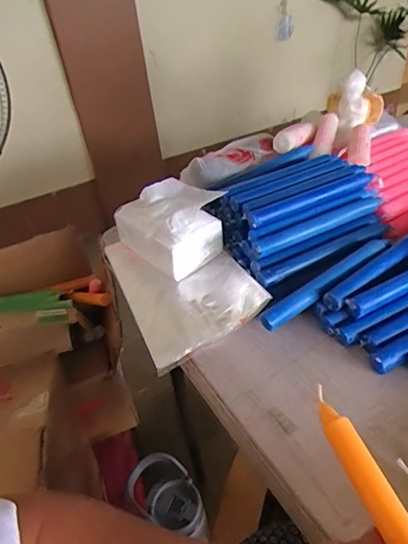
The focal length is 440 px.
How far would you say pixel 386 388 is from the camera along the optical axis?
0.43 metres

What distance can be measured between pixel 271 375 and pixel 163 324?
0.15m

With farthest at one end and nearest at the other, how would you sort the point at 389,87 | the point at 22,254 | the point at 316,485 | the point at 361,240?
the point at 389,87, the point at 22,254, the point at 361,240, the point at 316,485

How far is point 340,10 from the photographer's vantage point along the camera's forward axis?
6.725ft

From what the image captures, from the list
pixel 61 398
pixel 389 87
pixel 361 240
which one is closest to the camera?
pixel 361 240

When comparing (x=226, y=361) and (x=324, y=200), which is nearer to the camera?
(x=226, y=361)

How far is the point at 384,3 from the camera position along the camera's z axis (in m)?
2.11

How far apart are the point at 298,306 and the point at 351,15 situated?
2.10m

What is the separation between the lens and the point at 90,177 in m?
2.06

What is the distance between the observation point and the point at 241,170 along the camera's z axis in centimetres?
72.1

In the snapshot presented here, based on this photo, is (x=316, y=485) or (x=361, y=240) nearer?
(x=316, y=485)

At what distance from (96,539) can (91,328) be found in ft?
1.96

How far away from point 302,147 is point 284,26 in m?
1.63

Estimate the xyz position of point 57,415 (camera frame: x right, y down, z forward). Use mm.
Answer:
(-272, 265, 808)

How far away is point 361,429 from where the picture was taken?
39.6 cm

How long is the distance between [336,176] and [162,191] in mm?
252

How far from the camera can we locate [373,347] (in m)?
0.45

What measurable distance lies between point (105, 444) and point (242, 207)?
0.65m

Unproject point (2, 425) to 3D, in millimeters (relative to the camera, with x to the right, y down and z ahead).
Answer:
(-282, 214, 608)

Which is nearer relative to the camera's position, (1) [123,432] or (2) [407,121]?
(2) [407,121]

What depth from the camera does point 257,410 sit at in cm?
43.2

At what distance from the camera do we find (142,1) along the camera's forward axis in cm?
157.4

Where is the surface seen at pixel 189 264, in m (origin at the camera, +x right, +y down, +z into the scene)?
(-0.019, -0.010, 0.582)
